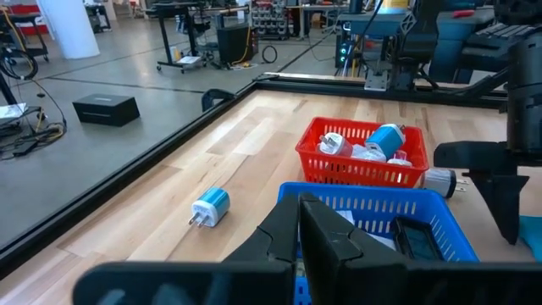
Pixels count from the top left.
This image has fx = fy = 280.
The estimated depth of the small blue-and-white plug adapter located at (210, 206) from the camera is 30.0 cm.
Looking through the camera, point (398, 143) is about 36.0 cm away.
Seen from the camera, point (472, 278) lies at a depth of 3.5 cm.
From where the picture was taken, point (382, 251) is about 6.1 cm away.
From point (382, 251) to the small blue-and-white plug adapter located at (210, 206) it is 25.9 cm.
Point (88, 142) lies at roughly 234.9 cm from the camera.
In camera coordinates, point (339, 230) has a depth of 7.2 cm.
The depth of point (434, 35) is 54.8 cm.
